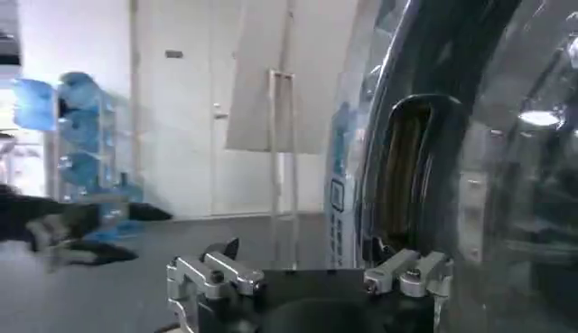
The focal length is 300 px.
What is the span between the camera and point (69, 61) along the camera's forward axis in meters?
2.089

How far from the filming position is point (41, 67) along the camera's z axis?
6.700 feet

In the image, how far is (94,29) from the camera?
2.121m

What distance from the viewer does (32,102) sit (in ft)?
6.274

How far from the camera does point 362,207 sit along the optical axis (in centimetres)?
19.4

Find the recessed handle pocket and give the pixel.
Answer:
(411, 173)

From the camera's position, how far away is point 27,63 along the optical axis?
6.614 ft

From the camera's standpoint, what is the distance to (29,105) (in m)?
1.908

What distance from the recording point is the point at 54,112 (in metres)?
1.951
